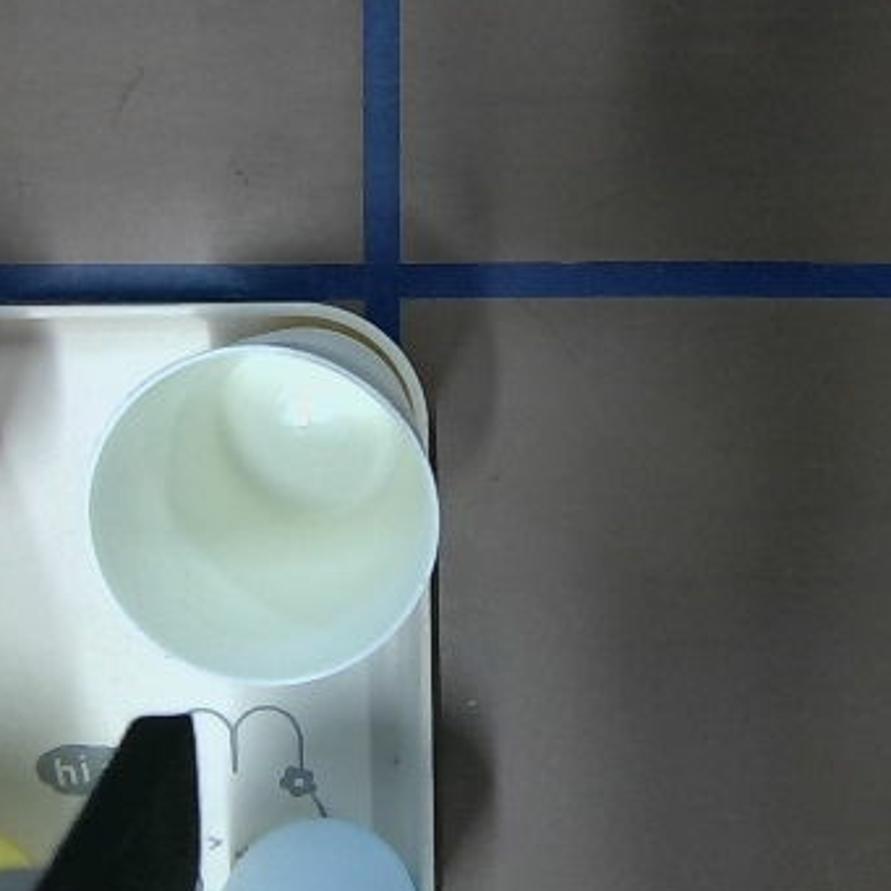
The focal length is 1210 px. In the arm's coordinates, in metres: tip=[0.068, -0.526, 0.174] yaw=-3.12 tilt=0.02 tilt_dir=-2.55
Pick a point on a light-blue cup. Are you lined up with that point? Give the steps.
Light-blue cup: at (325, 874)
Going straight down, the gripper lands at: (522, 439)
Error right in the image ≈ -0.055 m
Error up in the image ≈ -0.112 m
Image right, in the arm's axes = (cos(yaw), sin(yaw)) = (cos(-3.12), sin(-3.12)) = (-1.000, -0.022)
Image up, in the arm's axes = (-sin(yaw), cos(yaw)) = (0.022, -1.000)
Move = error right * image right + error up * image up = -0.055 * (-1.000, -0.022) + (-0.112) * (0.022, -1.000) = (0.053, 0.113) m
Goal = tip + move = (0.068, -0.526) + (0.053, 0.113) = (0.121, -0.413) m
Distance to move = sqrt(0.053^2 + 0.113^2) = 0.125 m
Lined up (within 0.02 m)? 0.125 >= 0.02, so no
